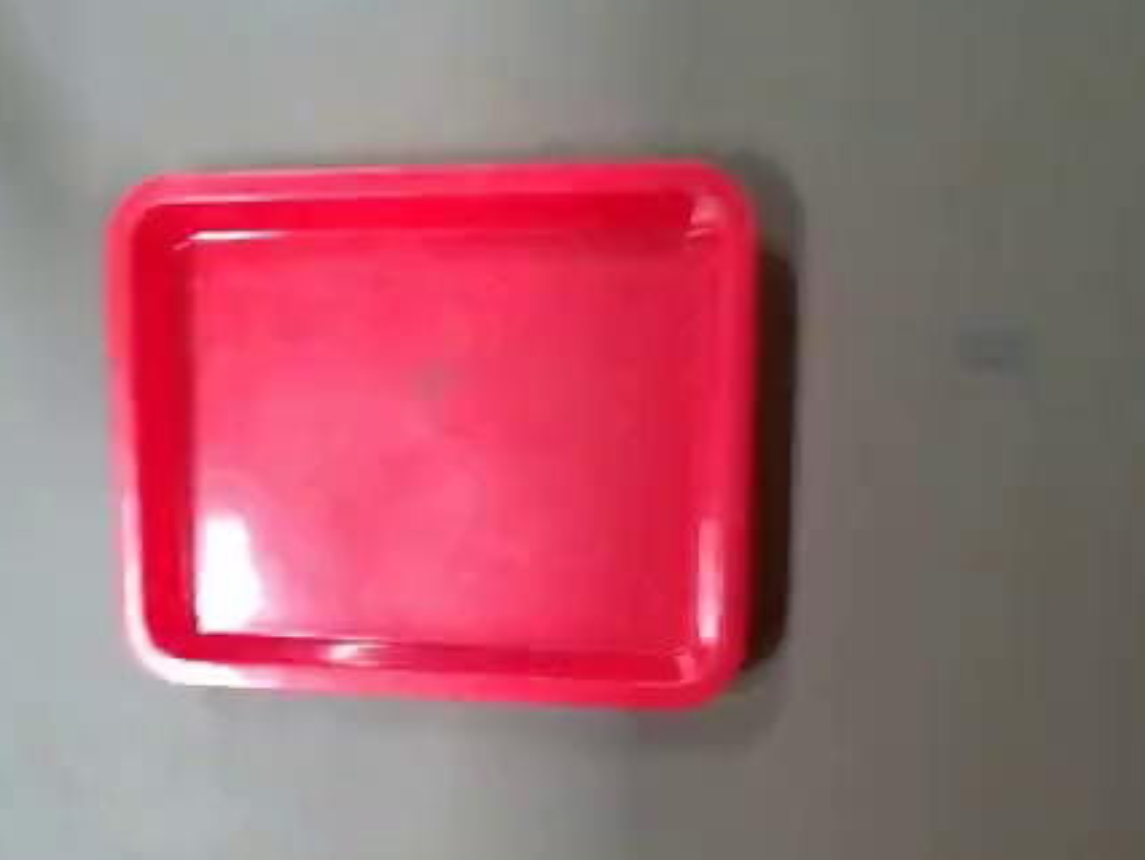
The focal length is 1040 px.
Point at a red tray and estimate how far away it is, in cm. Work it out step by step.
Position in the image: (442, 423)
Endpoints: (116, 434), (791, 434)
Size in the image = 791 - 116 = 675 px
Physical size ~ 35.3 cm
Distance from the camera = focal length * physical size / size in the image = 1040 * 35.3 / 675 = 54.4 cm
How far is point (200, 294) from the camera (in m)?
0.56
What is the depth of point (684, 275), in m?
0.52
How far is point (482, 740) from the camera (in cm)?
56.9
